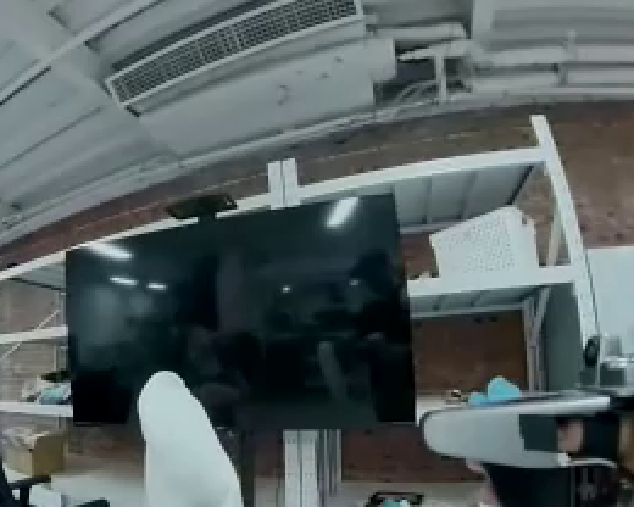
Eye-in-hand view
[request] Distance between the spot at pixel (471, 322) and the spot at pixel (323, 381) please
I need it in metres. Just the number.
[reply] 1.06
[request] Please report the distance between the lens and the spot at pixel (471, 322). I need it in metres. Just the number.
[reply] 1.80
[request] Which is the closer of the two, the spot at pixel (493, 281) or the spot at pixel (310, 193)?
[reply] spot at pixel (493, 281)
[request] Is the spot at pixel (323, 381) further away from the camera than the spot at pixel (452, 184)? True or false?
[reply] False.
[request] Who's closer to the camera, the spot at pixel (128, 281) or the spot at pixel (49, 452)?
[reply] spot at pixel (128, 281)
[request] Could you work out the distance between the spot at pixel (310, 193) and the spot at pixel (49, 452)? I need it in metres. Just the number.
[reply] 1.86
